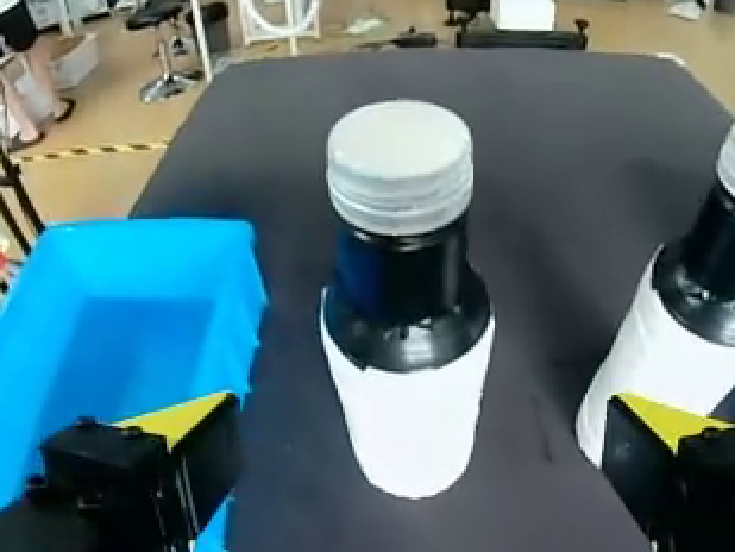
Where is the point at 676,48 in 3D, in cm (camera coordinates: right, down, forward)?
(187.2, -138.8, 243.7)

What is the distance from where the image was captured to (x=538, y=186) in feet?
1.377

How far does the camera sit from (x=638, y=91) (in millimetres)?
534

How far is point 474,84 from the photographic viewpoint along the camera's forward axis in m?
0.558

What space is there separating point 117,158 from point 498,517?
2.146 m

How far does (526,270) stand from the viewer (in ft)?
1.168

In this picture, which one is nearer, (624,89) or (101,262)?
(101,262)

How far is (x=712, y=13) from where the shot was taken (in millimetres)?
2941

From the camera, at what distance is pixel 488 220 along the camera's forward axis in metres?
0.398

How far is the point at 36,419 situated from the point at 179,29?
9.413 feet

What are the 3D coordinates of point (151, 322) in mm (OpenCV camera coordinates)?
(-156, 35, 338)

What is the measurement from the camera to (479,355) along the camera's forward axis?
0.169 m

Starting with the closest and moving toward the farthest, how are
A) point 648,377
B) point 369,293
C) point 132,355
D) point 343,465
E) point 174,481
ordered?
point 174,481
point 369,293
point 648,377
point 343,465
point 132,355

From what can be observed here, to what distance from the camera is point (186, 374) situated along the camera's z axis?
0.309 meters

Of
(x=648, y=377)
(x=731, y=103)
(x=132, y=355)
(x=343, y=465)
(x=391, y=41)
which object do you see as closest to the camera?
(x=648, y=377)

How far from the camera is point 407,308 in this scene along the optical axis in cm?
15.1

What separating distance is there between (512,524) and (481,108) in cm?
42.9

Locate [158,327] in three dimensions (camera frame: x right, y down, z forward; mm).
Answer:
(-149, 38, 335)

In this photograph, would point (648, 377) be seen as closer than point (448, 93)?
Yes

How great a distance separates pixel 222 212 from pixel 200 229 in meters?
0.132

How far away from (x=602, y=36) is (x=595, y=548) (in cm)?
310.1

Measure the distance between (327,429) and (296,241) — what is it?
0.543 ft

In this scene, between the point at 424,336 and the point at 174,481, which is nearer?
the point at 174,481
